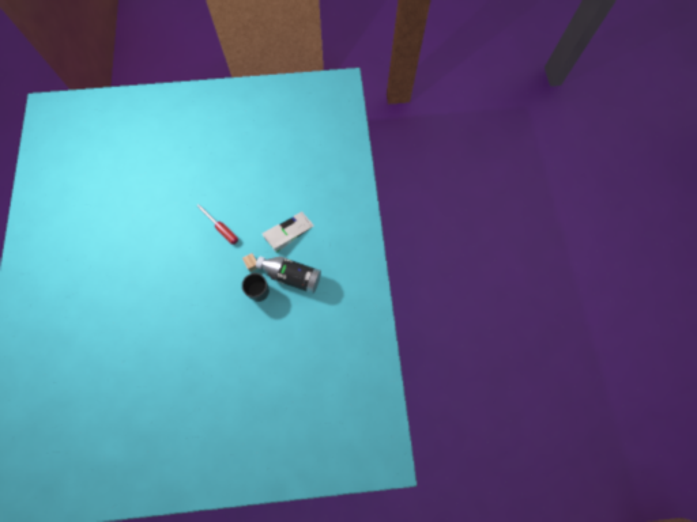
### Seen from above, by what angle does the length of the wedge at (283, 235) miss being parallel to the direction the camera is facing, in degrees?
50

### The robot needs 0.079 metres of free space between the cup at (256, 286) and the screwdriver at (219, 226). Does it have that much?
Yes

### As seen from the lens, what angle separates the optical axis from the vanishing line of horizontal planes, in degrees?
71

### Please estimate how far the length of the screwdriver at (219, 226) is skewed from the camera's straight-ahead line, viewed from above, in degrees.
47

